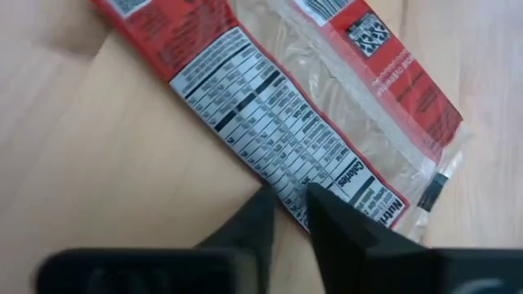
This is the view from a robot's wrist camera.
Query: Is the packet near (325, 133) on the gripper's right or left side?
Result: Confirmed: right.
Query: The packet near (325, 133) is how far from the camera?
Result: 10.4 centimetres or so.
